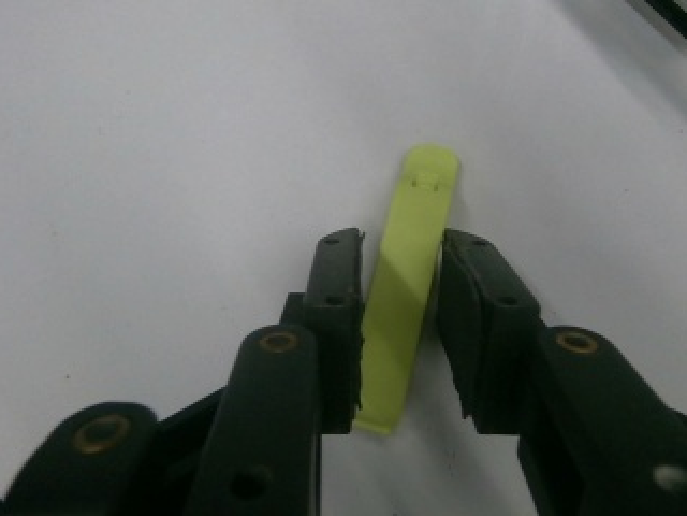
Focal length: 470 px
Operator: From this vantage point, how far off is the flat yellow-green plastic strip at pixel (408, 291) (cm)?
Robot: 8.7 cm from the camera.
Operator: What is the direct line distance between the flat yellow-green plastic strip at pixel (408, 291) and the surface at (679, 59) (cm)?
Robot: Around 9.4 cm.
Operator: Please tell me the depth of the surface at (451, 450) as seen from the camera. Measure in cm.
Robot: About 10.3 cm from the camera.
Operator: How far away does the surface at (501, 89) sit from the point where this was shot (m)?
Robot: I'd estimate 0.116 m.
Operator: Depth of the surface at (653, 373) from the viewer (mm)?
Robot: 100 mm or so.
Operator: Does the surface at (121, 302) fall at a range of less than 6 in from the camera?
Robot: Yes.
